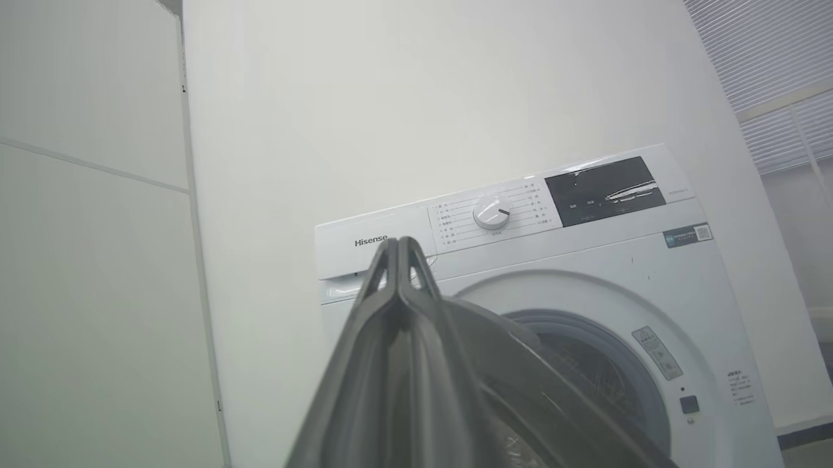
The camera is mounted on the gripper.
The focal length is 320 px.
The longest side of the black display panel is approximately 16 centimeters.
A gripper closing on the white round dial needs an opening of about 5 centimeters.
